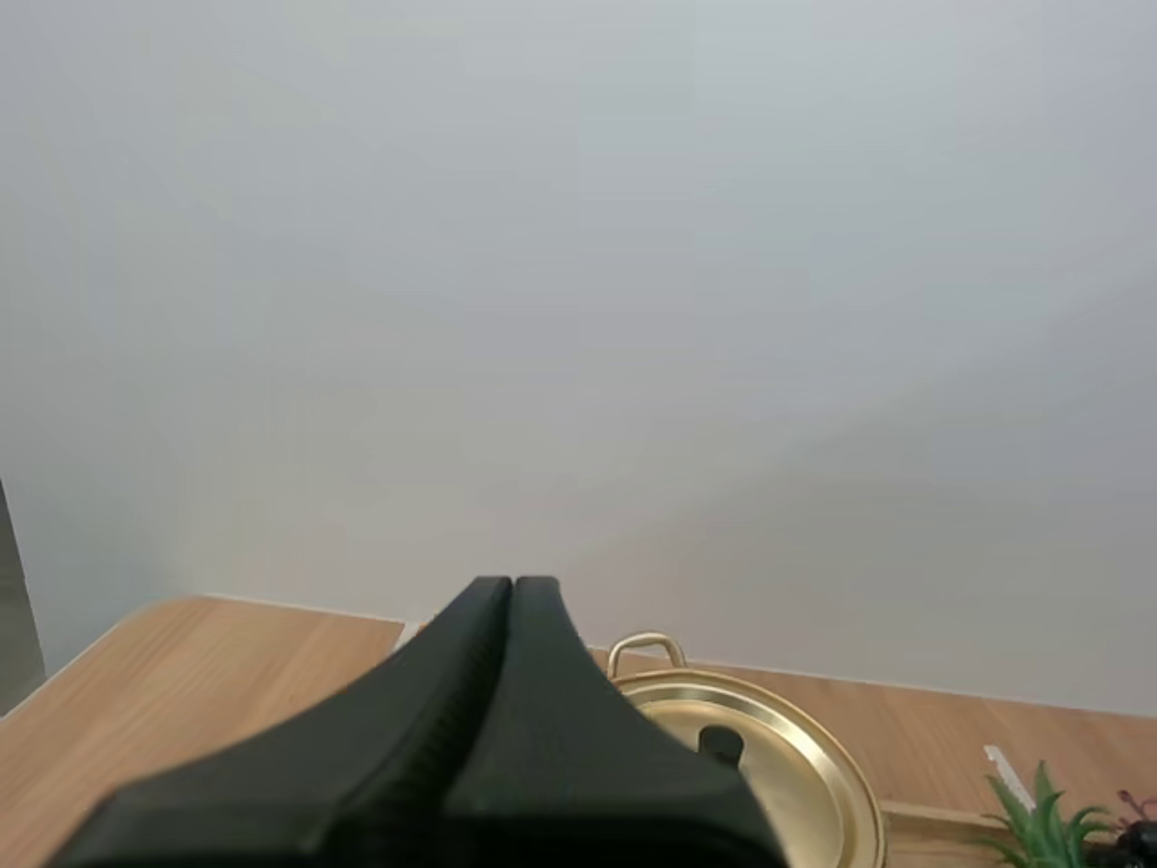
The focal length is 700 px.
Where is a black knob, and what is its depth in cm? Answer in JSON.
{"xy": [720, 742], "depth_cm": 35.0}
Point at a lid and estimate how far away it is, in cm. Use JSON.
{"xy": [814, 794], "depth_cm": 36.2}
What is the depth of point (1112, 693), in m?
0.56
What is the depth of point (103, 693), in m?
0.47
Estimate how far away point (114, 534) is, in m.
0.57
